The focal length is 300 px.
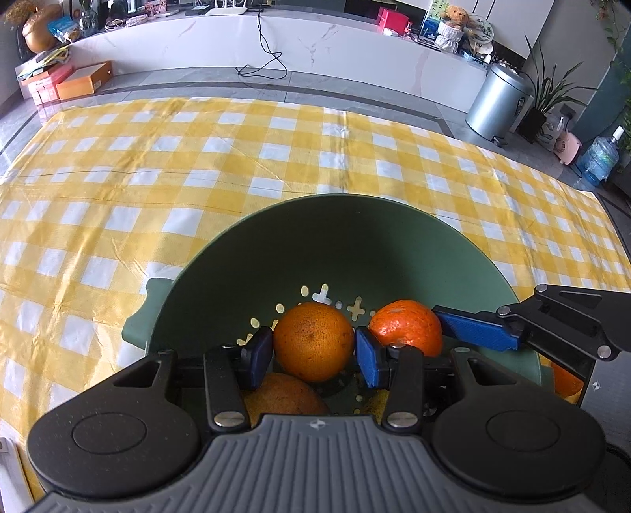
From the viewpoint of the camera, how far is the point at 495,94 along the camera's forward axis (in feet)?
3.584

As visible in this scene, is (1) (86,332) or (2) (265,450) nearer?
(2) (265,450)

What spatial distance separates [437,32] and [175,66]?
1.449m

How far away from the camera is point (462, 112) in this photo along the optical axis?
1.406m

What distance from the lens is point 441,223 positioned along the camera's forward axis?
0.535 ft

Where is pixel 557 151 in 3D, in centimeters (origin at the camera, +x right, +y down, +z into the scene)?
(173.4, -81.0, 147.4)

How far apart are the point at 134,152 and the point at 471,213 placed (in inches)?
15.27

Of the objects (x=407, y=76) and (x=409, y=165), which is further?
(x=407, y=76)

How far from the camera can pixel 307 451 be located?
0.051 m

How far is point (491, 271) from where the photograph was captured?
0.506 ft

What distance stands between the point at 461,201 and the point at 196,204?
283mm

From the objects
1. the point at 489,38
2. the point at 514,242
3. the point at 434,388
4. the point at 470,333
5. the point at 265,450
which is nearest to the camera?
the point at 265,450

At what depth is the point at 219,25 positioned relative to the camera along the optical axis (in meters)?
1.024

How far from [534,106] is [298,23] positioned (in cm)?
155.0

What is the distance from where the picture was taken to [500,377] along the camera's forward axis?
0.073 meters

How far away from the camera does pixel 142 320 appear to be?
107 mm

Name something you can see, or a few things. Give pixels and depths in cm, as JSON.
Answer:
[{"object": "checked cloth", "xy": [158, 178], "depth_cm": 25.3}, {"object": "green colander", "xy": [355, 237], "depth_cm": 18.0}]

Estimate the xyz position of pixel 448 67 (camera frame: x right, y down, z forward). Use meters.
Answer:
(0.703, -1.040, 1.193)
